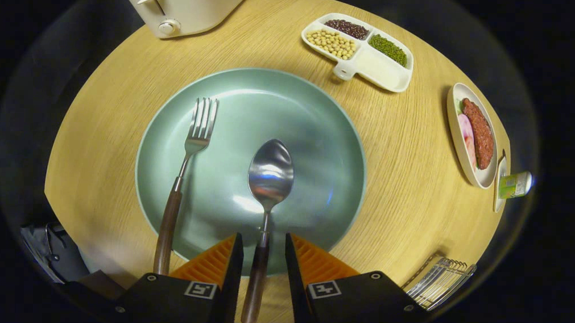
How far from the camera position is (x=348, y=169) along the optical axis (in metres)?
0.162

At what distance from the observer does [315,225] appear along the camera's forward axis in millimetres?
157

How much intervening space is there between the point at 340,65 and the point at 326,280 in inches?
9.04

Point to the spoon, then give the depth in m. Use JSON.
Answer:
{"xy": [269, 188], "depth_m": 0.159}

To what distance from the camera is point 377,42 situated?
0.211 m

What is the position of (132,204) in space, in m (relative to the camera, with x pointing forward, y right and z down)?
(0.158, -0.180, 0.060)

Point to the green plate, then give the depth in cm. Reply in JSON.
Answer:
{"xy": [317, 120], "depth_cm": 17.4}

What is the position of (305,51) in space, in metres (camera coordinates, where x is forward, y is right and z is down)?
(0.209, 0.029, -0.169)

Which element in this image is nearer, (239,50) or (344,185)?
(344,185)

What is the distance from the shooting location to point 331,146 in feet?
0.562

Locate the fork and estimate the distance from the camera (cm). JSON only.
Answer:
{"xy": [170, 216], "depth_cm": 12.5}

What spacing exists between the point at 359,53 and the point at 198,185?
27.1 cm

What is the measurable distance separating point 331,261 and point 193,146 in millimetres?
163

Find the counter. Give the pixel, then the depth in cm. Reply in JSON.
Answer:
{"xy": [408, 176], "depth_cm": 18.8}

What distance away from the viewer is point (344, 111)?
0.519ft

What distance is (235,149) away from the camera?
17.1cm

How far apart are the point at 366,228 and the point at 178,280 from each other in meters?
0.179

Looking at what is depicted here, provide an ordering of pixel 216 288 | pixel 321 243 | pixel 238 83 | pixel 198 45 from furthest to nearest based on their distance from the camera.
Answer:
pixel 198 45, pixel 238 83, pixel 321 243, pixel 216 288

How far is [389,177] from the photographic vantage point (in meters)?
0.185

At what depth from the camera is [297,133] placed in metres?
0.175

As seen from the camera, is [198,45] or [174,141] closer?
[174,141]

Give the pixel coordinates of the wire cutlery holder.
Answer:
[439, 281]
